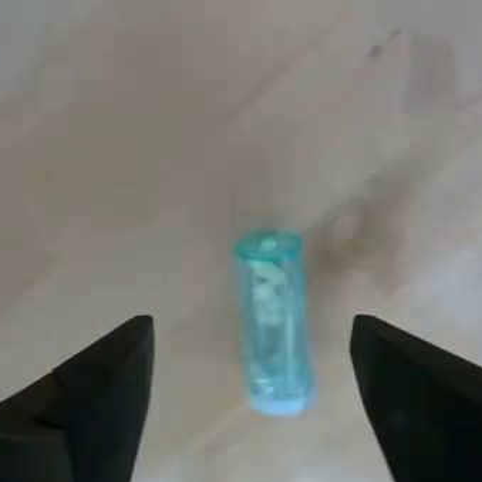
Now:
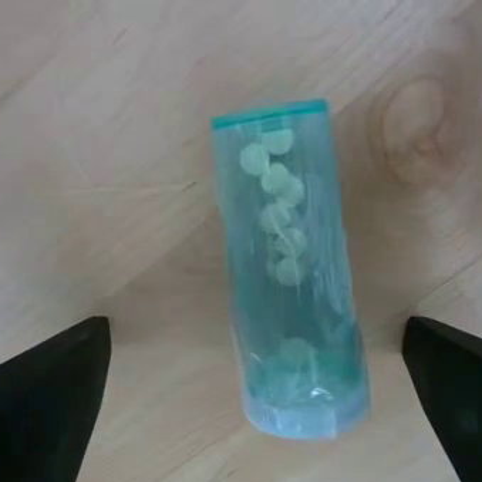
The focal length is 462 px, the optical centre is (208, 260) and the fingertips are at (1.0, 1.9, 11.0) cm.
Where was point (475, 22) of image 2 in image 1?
[379, 182]
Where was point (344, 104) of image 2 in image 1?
[309, 228]
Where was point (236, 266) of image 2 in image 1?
[246, 317]
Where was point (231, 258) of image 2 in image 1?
[243, 312]
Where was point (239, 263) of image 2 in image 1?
[247, 315]
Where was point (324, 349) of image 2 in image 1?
[291, 359]
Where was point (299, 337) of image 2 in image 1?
[279, 355]
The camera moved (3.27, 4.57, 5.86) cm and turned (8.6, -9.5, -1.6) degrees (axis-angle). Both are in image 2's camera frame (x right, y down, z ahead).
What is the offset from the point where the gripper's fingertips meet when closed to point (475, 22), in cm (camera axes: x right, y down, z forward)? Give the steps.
In image 1: (379, 182)
Lens distortion: small
Without the rotation = (379, 182) rotated by (-8.6, 9.5, 1.6) degrees = (471, 255)
Disparity in y = 255 - 22 = 233 px
Pixels from centre = 255 - 260 = -5 px
Depth = (focal length × move down - pixels from centre × move ahead) / disparity = (462 × 4.57 - (-5) × 5.86) / 233 = (2111.34 - (-29.3)) / 233 = 2140.64 / 233 = 9.2 cm
Right of the camera = (x - centre x) × depth / focal length = (475 - 208) × 9.2 / 462 = 5.3 cm
Down from the camera = (y - centre y) × depth / focal length = (22 - 260) × 9.2 / 462 = -4.7 cm
From the fingertips = (right, down, depth) - fingertips = (5.3, -4.7, 9.2) - (1.0, 1.9, 11.0) = (4.3, -6.6, -1.8) cm
Would closing now pinch that exact spot? no
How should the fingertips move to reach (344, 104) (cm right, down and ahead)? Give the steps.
In image 1: (309, 228)
Lens distortion: small
Without the rotation = (309, 228) rotated by (-8.6, 9.5, 1.6) degrees = (393, 302)
Disparity in y = 302 - 104 = 198 px
Pixels from centre = 302 - 260 = 42 px
Depth = (focal length × move down - pixels from centre × move ahead) / disparity = (462 × 4.57 - 42 × 5.86) / 198 = (2111.34 - 246.12) / 198 = 1865.22 / 198 = 9.4 cm
Right of the camera = (x - centre x) × depth / focal length = (344 - 208) × 9.4 / 462 = 2.8 cm
Down from the camera = (y - centre y) × depth / focal length = (104 - 260) × 9.4 / 462 = -3.2 cm
From the fingertips = (right, down, depth) - fingertips = (2.8, -3.2, 9.4) - (1.0, 1.9, 11.0) = (1.8, -5.1, -1.6) cm
Would closing now pinch that exact spot? no
